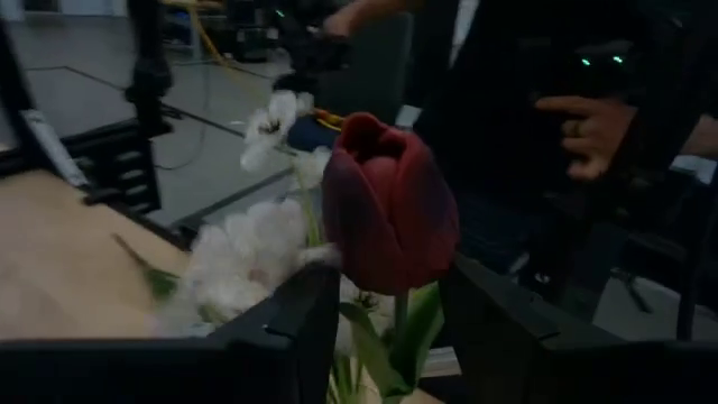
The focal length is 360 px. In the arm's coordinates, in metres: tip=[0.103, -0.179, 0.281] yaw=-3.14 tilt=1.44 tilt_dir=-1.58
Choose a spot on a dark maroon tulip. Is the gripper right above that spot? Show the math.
Dark maroon tulip: at (386, 202)
Where the gripper would land: (394, 269)
Offset right in the picture ≈ -0.007 m
Offset up in the picture ≈ -0.007 m (measured in the arm's xy plane; from this camera angle, the point appears above the landing spot)
Picture right, in the arm's axes = (cos(yaw), sin(yaw)) = (cos(-3.14), sin(-3.14)) = (-1.000, -0.002)
Picture up, in the arm's axes = (-sin(yaw), cos(yaw)) = (0.002, -1.000)
Move = offset right × picture right + offset up × picture up = -0.007 × (-1.000, -0.002) + (-0.007) × (0.002, -1.000) = (0.007, 0.007) m
Target = tip + move = (0.103, -0.179) + (0.007, 0.007) = (0.110, -0.172) m
Distance to move = √(0.007² + 0.007²) = 0.010 m
Lined up (within 0.02 m)? 0.010 < 0.02, so yes
